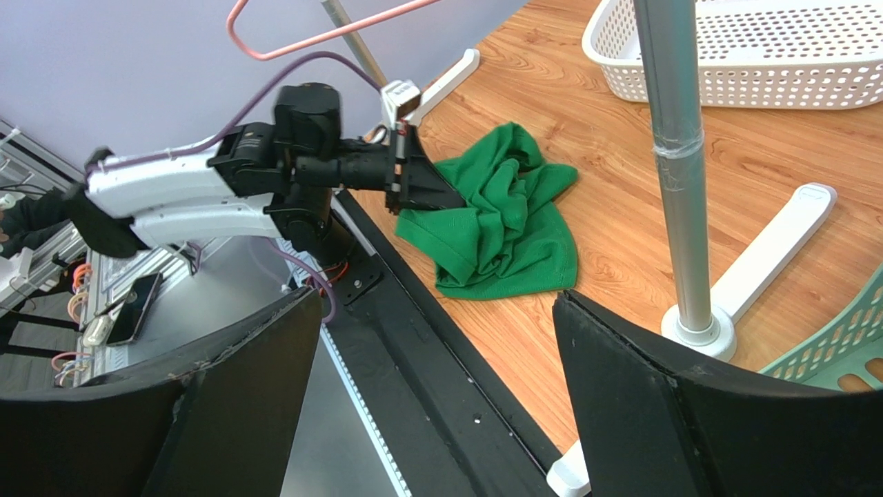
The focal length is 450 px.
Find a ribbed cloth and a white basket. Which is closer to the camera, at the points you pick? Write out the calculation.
Ribbed cloth: pixel (498, 244), depth ≈ 52.1 cm
White basket: pixel (819, 76), depth ≈ 43.3 cm
Depths: 43.3 < 52.1
Closer to the camera: white basket
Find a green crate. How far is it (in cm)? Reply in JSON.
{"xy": [832, 356], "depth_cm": 33.8}
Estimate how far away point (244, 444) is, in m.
0.094
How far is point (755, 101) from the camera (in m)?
0.498
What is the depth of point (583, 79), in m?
0.678
